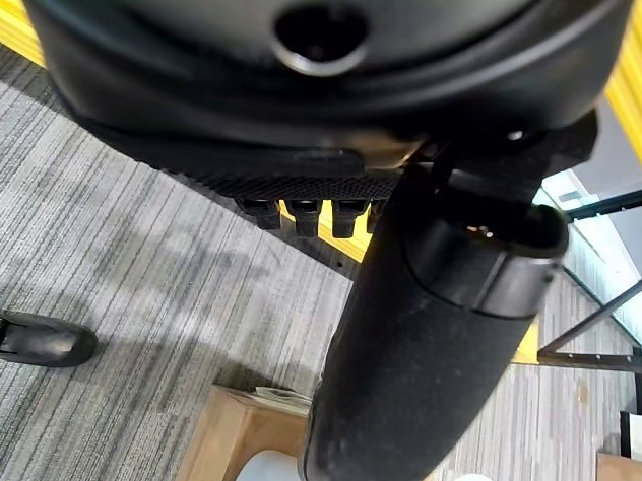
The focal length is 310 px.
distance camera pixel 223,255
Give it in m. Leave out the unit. 0.609
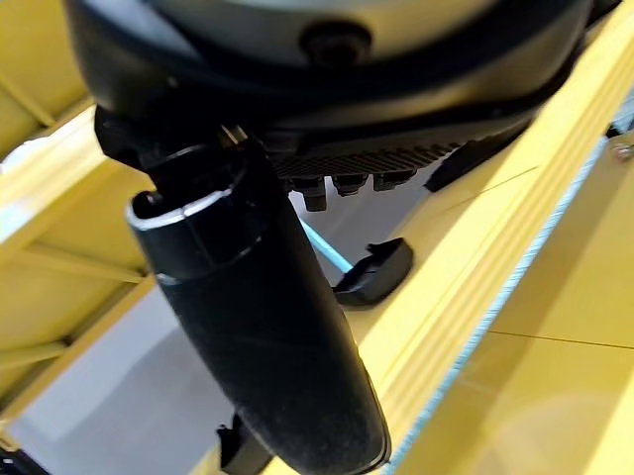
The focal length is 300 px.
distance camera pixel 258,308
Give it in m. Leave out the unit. 0.061
